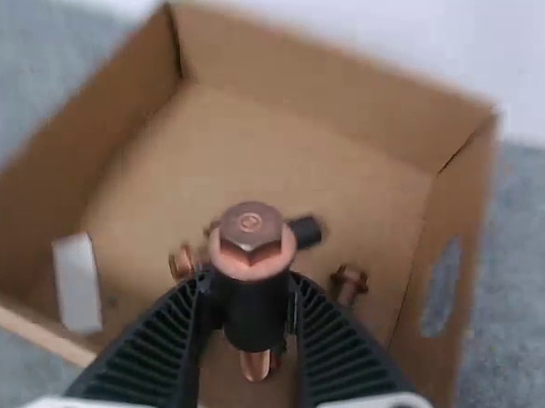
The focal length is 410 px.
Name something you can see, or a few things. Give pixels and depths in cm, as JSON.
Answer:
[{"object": "white label", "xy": [76, 281], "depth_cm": 22.1}, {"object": "open cardboard box", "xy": [323, 106], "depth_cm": 26.2}]

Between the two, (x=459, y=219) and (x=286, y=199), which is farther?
(x=286, y=199)

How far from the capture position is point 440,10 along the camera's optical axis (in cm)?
24.3

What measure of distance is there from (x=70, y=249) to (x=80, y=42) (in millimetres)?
169

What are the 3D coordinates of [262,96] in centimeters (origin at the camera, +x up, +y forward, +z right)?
(7.1, 27.5, -0.7)

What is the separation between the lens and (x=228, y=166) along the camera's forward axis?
0.877ft

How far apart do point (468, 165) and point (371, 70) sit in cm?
7.6

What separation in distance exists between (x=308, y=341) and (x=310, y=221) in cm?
14.3

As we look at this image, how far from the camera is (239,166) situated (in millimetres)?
268

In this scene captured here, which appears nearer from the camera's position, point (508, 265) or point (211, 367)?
point (211, 367)

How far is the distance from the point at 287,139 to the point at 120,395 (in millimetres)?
221

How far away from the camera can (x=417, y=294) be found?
22.1 centimetres

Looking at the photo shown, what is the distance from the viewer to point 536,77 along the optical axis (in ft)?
0.843

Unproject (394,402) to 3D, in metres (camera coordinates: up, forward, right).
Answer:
(-0.036, 0.076, 0.022)

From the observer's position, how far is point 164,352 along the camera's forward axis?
9.3 cm

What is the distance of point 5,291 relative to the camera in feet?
0.650

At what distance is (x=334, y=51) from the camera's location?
0.234 meters

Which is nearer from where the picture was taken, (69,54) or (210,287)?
(210,287)
